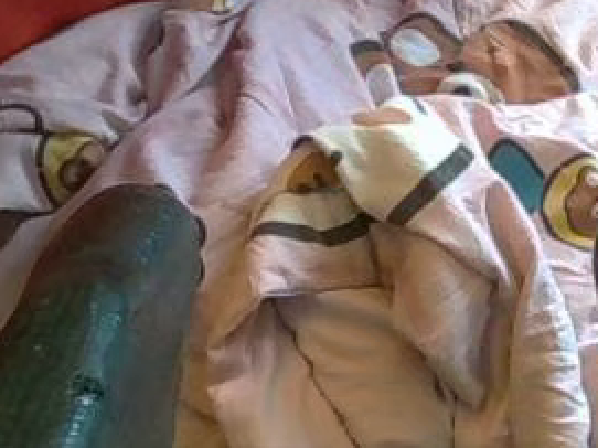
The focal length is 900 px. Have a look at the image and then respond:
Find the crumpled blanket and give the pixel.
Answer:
(506, 100)

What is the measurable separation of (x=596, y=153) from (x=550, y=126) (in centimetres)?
3.6

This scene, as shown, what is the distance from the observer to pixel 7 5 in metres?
0.495

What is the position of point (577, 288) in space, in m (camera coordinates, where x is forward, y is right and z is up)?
(0.480, 0.149, -0.035)

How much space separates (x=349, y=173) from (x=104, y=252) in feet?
1.176

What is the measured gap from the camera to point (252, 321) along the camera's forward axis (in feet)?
1.409

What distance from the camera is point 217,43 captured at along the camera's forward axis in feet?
1.898

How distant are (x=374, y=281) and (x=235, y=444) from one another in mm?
107

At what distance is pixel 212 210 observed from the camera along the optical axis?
459mm

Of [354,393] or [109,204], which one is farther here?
[354,393]

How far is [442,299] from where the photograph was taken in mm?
413

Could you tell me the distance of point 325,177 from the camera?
0.455 m

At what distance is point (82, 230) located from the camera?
9.2 cm

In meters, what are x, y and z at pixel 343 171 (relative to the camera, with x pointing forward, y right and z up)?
(0.440, 0.021, 0.026)

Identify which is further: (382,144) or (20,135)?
(20,135)

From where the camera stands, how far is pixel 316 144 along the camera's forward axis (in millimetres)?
450

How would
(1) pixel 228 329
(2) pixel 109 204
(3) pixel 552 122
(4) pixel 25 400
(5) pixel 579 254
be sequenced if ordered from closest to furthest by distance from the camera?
1. (4) pixel 25 400
2. (2) pixel 109 204
3. (1) pixel 228 329
4. (5) pixel 579 254
5. (3) pixel 552 122

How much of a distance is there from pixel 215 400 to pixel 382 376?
0.262 ft
